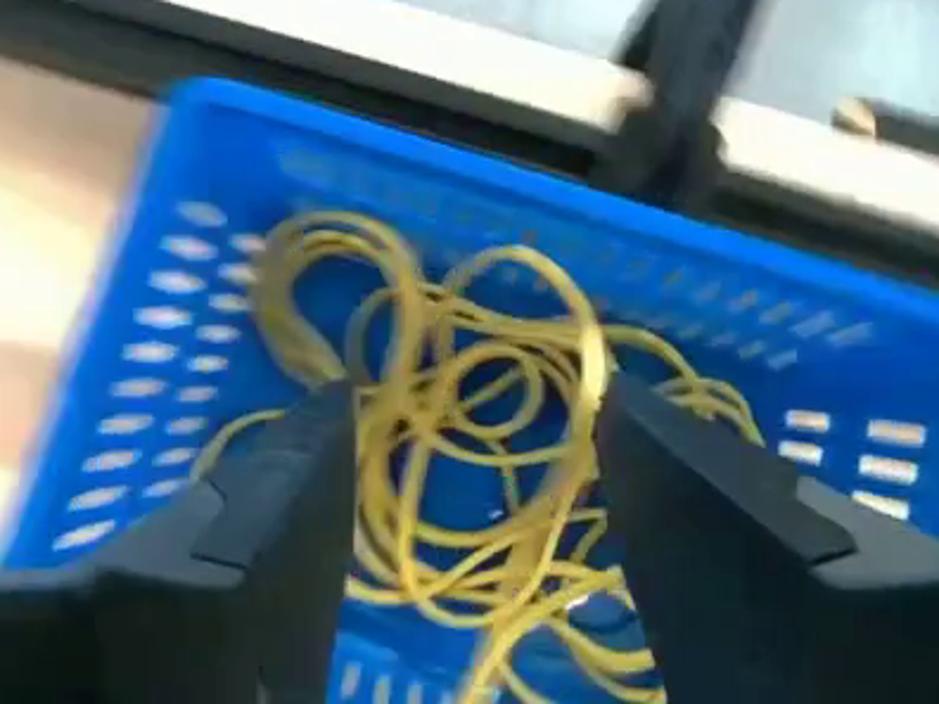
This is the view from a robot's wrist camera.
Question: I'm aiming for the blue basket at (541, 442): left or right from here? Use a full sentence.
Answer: To grasp the blue basket at (541, 442), the jaws have to slide right.

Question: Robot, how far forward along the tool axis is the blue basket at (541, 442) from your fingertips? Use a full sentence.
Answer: Looking down the gripper's axis, the fingertips are behind the blue basket at (541, 442) by 53 millimeters.

